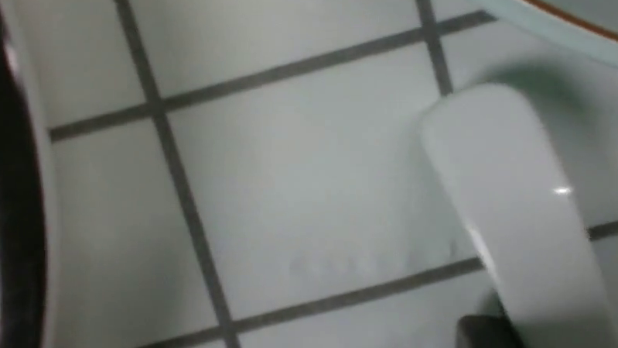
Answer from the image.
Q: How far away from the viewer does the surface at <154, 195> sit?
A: 0.107 metres.
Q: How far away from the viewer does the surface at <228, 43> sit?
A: 0.105 metres.
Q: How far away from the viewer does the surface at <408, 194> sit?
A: 0.108 metres.
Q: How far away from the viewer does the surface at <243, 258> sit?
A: 0.109 metres.
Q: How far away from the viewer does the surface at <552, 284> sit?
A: 0.093 metres.
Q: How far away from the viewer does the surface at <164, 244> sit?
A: 0.108 metres.
